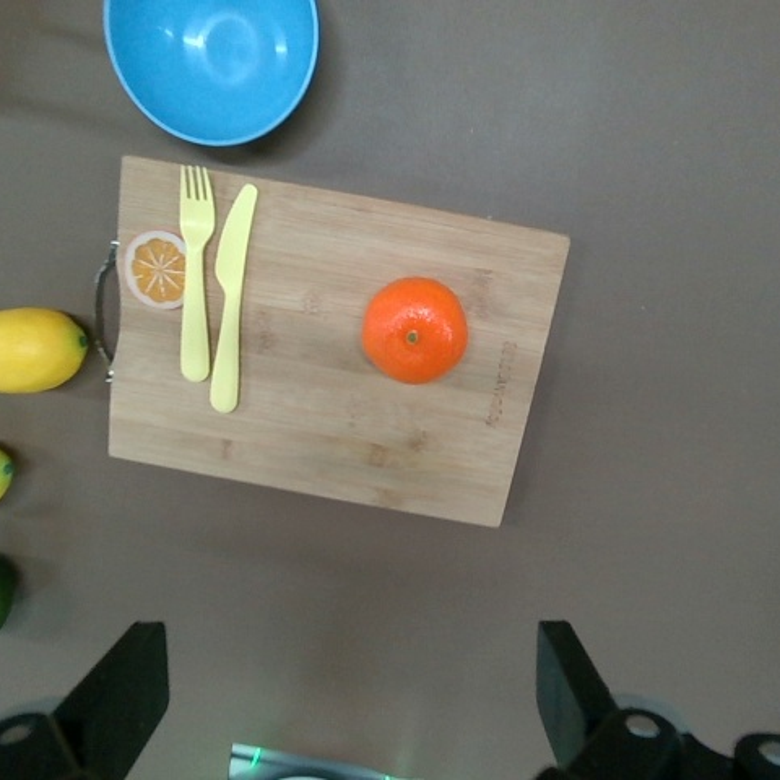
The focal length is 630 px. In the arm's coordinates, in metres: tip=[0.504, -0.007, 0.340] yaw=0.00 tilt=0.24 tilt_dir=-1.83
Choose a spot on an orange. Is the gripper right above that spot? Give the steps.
Orange: pixel (415, 330)
Going straight down, the gripper lands at: (402, 359)
Gap right in the image: about 0.009 m
Gap up in the image: about 0.020 m
Image right, in the arm's axes = (cos(yaw), sin(yaw)) = (cos(0.00), sin(0.00)) = (1.000, 0.000)
Image up, in the arm's axes = (-sin(yaw), cos(yaw)) = (0.000, 1.000)
Move = gap right * image right + gap up * image up = 0.009 * (1.000, 0.000) + 0.020 * (0.000, 1.000) = (0.009, 0.020) m
Goal = tip + move = (0.504, -0.007) + (0.009, 0.020) = (0.513, 0.013) m
Distance to move = sqrt(0.009^2 + 0.020^2) = 0.022 m
Lined up (within 0.02 m)? 0.022 >= 0.02, so no
